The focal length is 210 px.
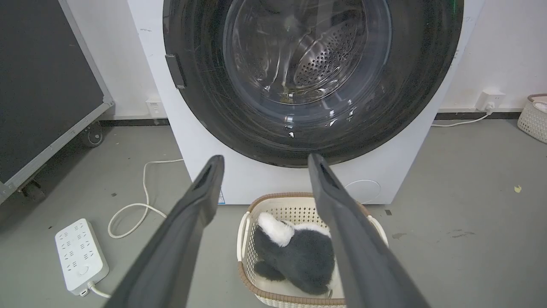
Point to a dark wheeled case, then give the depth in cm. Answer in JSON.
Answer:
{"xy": [42, 85], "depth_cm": 72.0}

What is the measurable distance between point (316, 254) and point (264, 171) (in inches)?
9.32

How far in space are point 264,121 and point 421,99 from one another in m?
0.31

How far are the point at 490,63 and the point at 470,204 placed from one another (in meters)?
0.68

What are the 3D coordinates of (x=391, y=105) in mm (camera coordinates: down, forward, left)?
(-85, 399, -231)

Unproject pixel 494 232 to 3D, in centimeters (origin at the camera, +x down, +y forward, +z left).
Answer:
(24.9, 58.0, -66.4)

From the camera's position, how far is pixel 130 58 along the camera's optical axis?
925mm

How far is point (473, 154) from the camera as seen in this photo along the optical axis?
84.1cm

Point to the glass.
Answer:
(327, 60)

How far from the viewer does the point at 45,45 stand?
719 mm

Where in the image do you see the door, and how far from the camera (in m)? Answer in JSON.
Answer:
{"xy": [427, 85], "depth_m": 0.362}

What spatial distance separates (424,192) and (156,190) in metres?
0.97

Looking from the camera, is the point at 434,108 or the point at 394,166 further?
the point at 394,166

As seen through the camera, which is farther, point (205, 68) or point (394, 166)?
point (394, 166)

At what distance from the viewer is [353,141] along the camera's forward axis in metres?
0.45

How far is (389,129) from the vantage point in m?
0.42

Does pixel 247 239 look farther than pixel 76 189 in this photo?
No

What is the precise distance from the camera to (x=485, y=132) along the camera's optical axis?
0.95m

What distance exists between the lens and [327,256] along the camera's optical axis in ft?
1.47

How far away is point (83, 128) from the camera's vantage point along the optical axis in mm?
899
